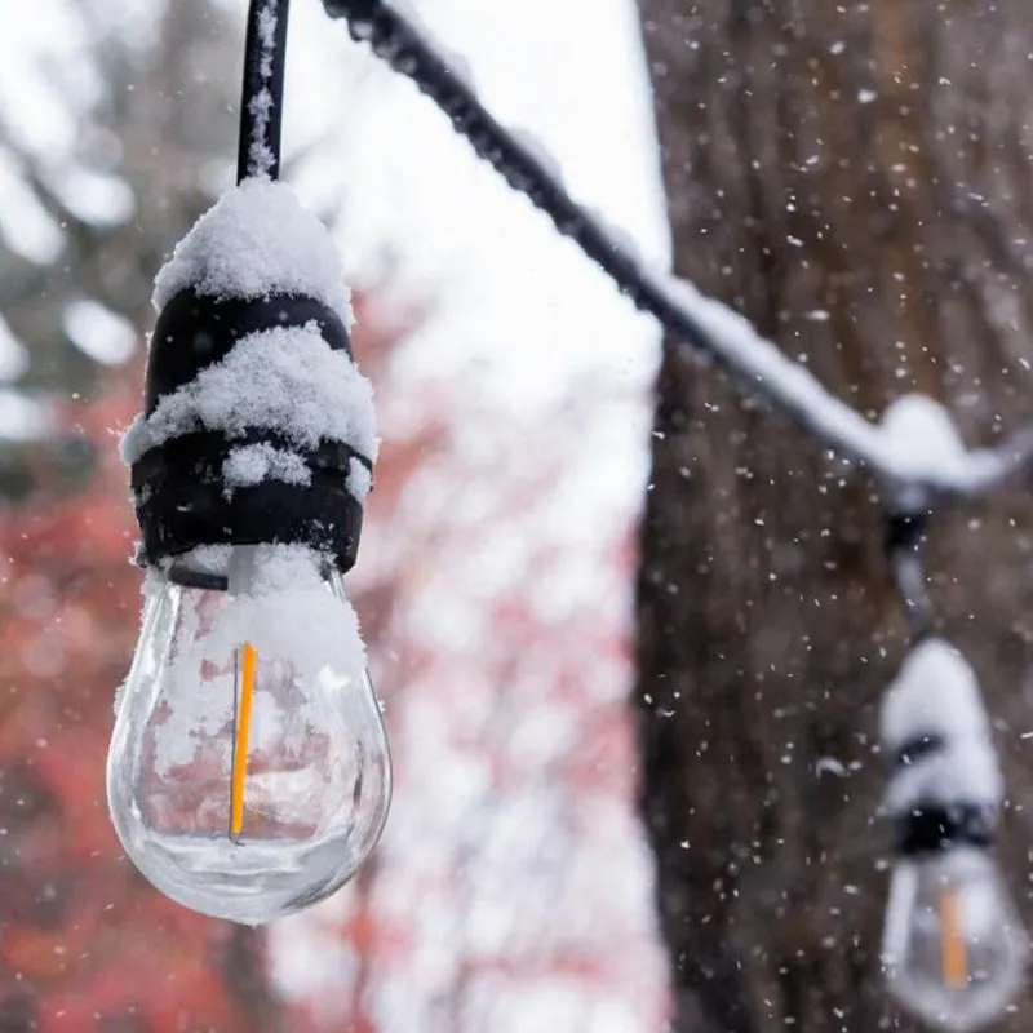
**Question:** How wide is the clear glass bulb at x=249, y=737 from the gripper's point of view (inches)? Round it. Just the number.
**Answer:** 2

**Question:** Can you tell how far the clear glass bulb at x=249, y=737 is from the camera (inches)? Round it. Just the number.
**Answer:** 12

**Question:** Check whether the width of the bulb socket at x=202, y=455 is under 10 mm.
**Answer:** No.

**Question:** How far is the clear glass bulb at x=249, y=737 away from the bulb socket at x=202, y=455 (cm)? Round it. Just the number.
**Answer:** 5

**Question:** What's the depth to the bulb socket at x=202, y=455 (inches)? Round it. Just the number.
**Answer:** 11

